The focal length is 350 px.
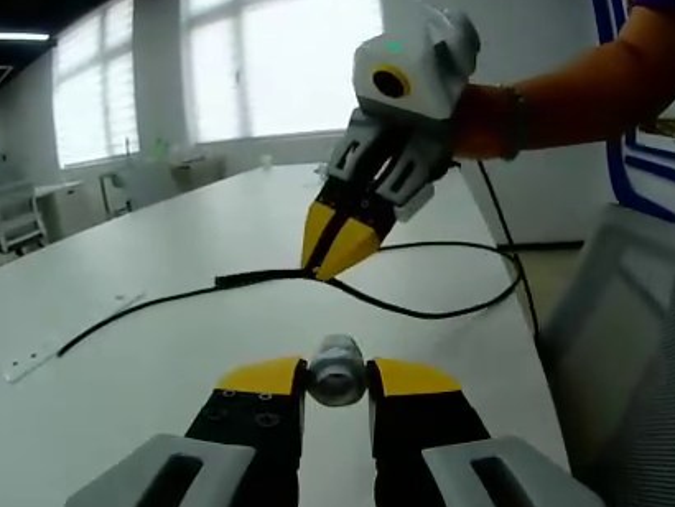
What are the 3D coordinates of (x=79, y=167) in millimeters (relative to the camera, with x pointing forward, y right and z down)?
(3559, -3391, -1002)

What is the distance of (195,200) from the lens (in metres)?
1.324

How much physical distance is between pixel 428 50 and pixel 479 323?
32.6cm

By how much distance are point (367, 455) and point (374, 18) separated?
268.5 centimetres

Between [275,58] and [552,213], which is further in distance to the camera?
[275,58]

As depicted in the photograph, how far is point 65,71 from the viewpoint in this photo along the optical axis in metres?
3.257

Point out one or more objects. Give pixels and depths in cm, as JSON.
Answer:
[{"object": "gland", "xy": [333, 367], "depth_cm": 11.9}]

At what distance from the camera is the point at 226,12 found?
8.080ft

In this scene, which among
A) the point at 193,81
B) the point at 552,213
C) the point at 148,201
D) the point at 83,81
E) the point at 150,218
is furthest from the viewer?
the point at 83,81

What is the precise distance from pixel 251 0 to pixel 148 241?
8.671 feet

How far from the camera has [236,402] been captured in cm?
8.4

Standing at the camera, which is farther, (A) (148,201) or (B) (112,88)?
(B) (112,88)

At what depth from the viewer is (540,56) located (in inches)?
72.30

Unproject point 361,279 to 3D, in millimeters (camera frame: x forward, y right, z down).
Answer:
(555, 38, 41)

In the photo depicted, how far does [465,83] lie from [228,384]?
228 mm

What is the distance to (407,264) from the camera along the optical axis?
59.2cm

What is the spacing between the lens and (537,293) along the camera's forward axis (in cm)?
188.1

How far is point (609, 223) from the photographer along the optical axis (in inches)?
10.59
